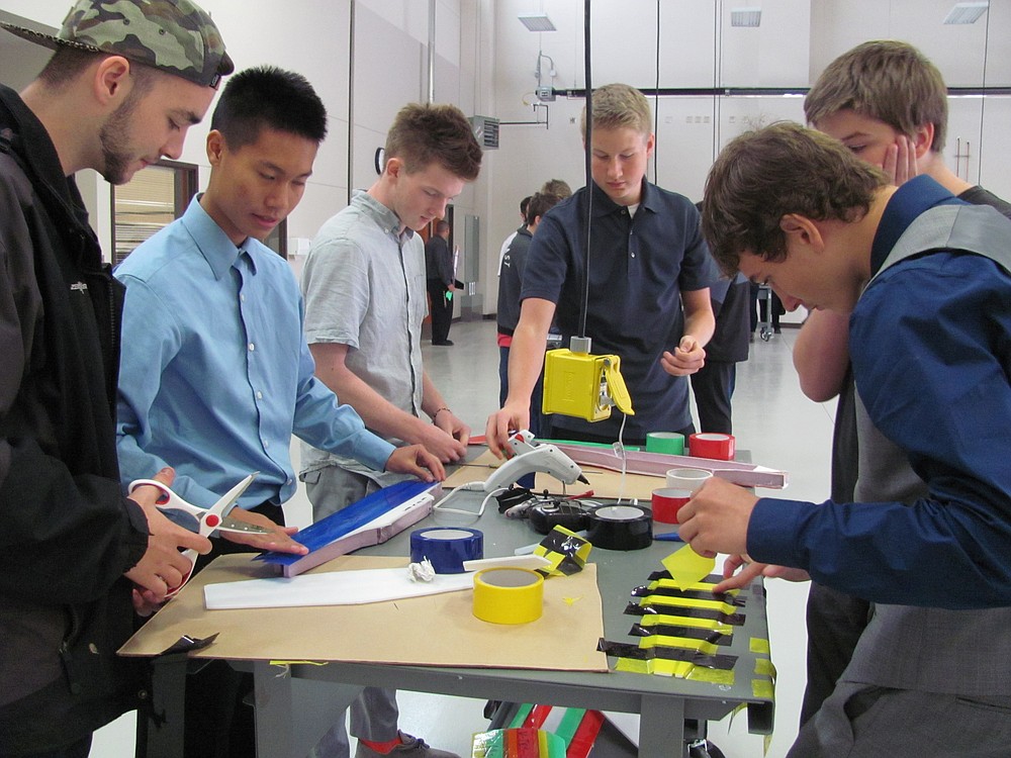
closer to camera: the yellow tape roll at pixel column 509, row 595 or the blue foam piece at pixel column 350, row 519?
yellow tape roll
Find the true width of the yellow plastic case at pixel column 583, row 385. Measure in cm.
11.9
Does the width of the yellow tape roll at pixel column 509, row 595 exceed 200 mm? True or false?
False.
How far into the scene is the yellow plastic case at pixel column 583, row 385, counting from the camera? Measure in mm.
2414
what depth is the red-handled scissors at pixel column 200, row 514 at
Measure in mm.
1860
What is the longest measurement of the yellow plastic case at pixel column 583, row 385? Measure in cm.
16.8
